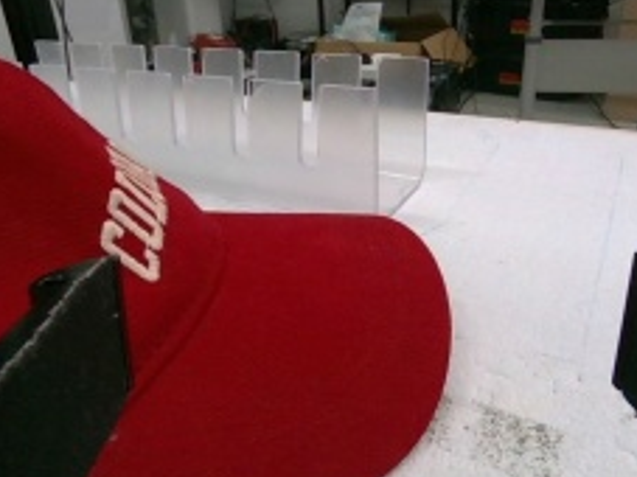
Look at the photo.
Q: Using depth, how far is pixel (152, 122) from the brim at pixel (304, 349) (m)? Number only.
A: 0.188
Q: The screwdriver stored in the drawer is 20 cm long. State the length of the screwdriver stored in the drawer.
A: 20 cm
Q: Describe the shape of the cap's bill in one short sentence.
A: It is a broad, flat-looking piece with a rounded outer edge.
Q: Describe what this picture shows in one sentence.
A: A red baseball cap with white lettering sits close to the camera on a white surface, with a translucent slotted rack behind it, black gripper parts at the edges and a cluttered area in the background.
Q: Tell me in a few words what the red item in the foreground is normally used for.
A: Wearing on the head
